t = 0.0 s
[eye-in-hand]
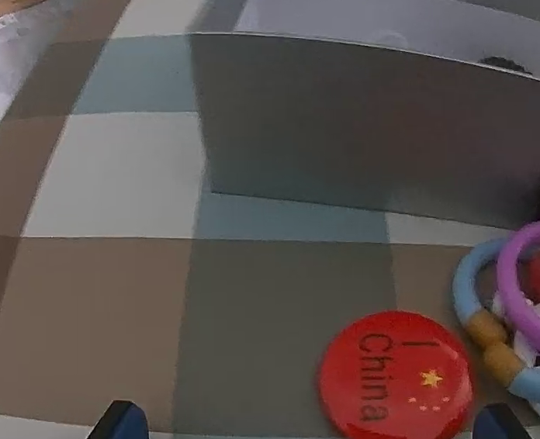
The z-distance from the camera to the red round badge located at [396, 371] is 11.9 cm.
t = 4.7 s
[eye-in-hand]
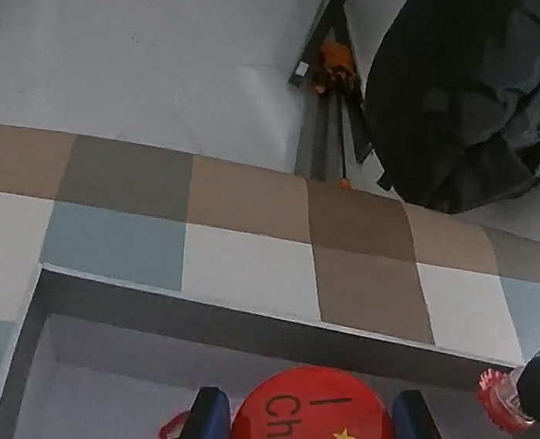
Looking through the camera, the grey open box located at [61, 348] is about 15.2 cm away.
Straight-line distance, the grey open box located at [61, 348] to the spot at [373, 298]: 15.0 cm.
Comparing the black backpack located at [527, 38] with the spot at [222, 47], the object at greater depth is the spot at [222, 47].
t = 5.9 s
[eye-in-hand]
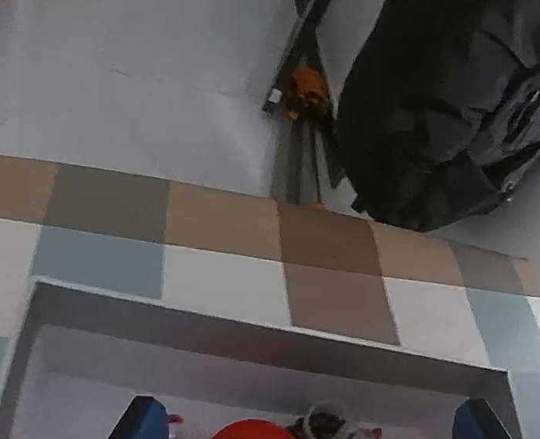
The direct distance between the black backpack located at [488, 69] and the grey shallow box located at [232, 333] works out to 37.0 cm.
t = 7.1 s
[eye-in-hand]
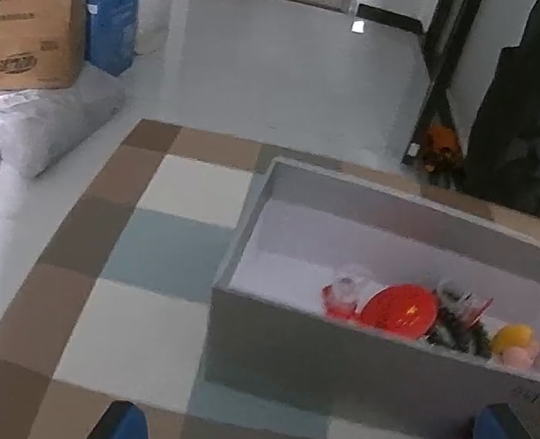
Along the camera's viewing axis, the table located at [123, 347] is 21.4 cm out.
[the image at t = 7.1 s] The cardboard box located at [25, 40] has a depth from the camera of 91.3 cm.
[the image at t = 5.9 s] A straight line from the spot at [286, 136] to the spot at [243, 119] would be 10.9 cm long.
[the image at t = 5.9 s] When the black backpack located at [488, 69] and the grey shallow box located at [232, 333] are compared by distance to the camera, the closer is the grey shallow box.
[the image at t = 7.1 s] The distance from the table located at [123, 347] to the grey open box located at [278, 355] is 7.9 cm.
